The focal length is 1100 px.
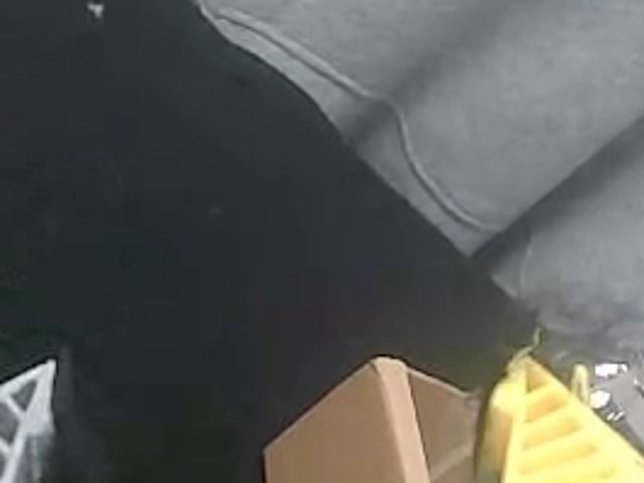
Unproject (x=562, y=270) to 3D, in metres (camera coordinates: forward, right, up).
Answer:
(0.740, 0.154, -0.019)

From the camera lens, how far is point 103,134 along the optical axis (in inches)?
14.54

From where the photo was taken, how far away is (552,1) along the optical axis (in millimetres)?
659

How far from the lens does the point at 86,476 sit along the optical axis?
0.891 feet

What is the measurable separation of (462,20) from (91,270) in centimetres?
40.4

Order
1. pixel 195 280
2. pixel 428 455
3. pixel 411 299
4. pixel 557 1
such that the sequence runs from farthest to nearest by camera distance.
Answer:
1. pixel 557 1
2. pixel 411 299
3. pixel 195 280
4. pixel 428 455

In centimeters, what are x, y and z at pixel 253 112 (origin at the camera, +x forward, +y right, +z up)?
(44.9, -2.8, 5.3)

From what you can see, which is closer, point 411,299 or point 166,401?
point 166,401

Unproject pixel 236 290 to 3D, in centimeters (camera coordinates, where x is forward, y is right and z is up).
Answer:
(36.5, -2.8, -1.6)

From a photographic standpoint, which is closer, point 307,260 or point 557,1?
point 307,260

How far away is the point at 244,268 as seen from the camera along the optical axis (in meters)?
0.38

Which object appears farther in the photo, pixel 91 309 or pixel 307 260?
pixel 307 260

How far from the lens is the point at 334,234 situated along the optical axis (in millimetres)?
429

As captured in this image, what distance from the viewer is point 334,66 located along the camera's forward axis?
69.0 cm

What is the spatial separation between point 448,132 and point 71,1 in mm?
344

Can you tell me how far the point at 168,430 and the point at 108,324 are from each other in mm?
36

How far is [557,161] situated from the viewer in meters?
0.70

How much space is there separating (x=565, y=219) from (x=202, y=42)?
14.08 inches

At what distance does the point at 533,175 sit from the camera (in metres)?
0.71

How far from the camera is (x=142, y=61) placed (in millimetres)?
417

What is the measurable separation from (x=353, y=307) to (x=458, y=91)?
32.1 centimetres

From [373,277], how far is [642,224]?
1.114 ft

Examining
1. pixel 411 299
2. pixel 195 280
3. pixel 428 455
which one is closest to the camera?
pixel 428 455
